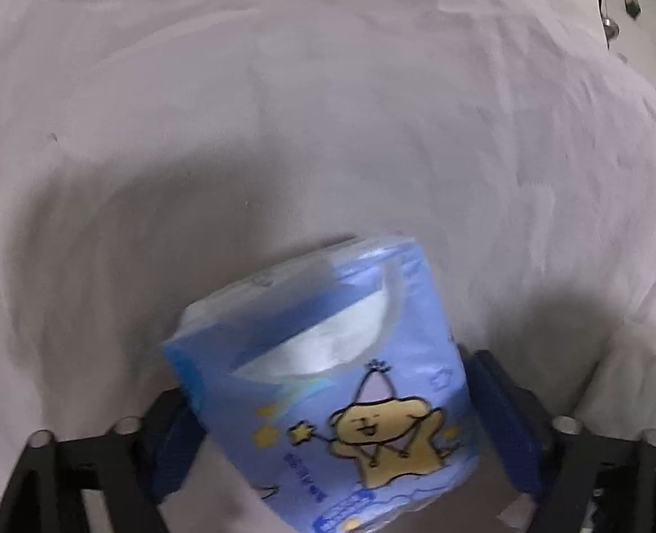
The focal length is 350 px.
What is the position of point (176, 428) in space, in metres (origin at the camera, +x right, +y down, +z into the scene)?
(-0.038, 0.041, 0.075)

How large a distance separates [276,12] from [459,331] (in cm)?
12.1

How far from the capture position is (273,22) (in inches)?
3.47

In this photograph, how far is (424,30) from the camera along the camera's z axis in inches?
3.60

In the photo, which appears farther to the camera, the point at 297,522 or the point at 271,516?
the point at 271,516

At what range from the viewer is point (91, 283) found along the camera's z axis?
9.7cm

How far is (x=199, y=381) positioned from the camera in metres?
0.079

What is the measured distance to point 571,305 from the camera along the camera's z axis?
0.112 m

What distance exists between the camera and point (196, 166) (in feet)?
0.309

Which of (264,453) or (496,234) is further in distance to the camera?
(496,234)

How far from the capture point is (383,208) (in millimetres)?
101

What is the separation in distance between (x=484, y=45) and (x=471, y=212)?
0.199 ft

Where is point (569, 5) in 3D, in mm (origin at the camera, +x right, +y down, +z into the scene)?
(104, -114, 90)

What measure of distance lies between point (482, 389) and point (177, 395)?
0.281ft

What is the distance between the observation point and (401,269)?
8.2cm

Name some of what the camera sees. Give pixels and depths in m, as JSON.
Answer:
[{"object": "blue tissue pack", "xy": [338, 383], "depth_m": 0.082}, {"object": "pale sheet", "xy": [287, 73], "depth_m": 0.091}]

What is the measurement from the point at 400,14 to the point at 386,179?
58 millimetres
